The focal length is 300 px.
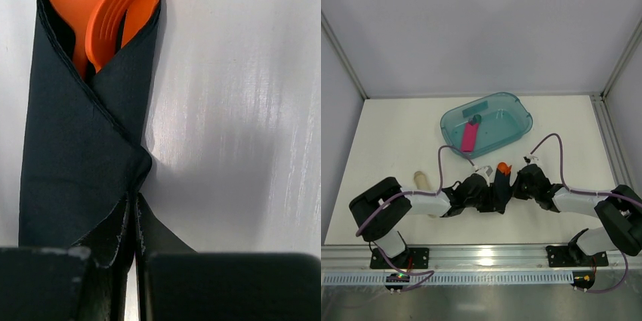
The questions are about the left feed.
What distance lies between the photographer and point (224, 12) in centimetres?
11.8

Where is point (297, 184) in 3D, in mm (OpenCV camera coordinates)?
(53, 9, 119)

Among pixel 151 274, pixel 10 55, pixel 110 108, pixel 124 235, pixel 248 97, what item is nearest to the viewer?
pixel 151 274

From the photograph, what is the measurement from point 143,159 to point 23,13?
0.355 ft

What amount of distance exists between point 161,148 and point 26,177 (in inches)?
3.48

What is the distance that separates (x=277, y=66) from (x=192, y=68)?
33 millimetres

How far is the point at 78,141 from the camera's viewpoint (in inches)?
5.97

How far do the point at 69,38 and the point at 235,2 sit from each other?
0.246 ft

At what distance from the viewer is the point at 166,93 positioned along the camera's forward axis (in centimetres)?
13.4

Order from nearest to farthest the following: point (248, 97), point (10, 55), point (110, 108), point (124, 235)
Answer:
point (124, 235)
point (248, 97)
point (110, 108)
point (10, 55)

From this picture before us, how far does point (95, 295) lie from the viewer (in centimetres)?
4.3

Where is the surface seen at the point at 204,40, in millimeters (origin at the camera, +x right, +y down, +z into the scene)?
(18, -49, 123)

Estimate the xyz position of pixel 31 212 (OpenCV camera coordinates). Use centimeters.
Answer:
(-8.1, 3.3, 17.8)

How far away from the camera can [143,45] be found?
0.423 ft

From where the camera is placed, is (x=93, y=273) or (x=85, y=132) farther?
(x=85, y=132)

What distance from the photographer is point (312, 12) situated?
10.7cm

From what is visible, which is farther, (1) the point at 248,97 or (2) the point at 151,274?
(1) the point at 248,97

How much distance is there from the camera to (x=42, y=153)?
0.163 m

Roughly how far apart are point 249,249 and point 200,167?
0.042 metres

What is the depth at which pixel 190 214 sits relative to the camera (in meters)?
0.141

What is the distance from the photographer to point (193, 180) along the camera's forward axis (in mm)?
137

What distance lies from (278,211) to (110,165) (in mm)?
80

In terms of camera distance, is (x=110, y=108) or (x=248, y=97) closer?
(x=248, y=97)
